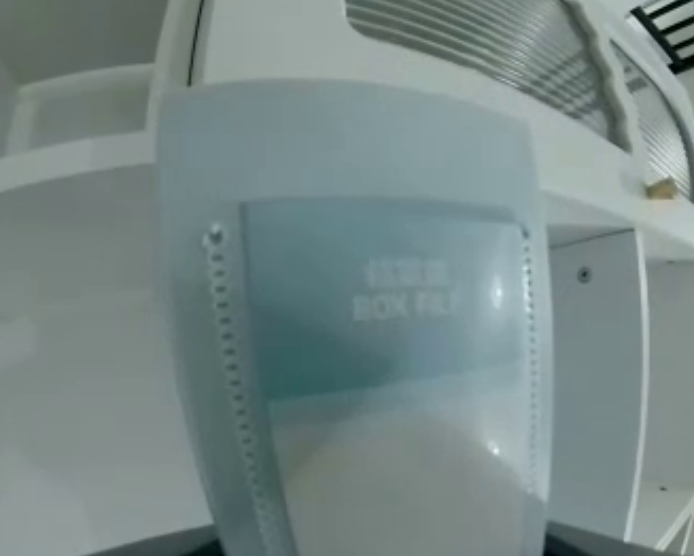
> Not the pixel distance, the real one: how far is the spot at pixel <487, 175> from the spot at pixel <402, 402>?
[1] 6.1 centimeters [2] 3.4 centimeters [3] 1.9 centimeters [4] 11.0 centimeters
1
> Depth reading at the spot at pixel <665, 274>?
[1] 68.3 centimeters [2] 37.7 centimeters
2
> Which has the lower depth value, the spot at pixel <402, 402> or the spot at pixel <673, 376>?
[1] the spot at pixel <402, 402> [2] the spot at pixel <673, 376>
1
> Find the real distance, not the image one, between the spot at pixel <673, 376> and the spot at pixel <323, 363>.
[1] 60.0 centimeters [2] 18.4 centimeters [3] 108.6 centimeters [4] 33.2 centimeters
1
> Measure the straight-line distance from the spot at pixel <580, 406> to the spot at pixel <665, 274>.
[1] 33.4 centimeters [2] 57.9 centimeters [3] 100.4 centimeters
1
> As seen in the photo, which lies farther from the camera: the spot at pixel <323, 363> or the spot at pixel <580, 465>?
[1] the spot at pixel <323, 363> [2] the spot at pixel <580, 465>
2
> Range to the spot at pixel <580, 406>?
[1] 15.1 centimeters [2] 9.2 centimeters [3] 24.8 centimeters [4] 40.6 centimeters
3
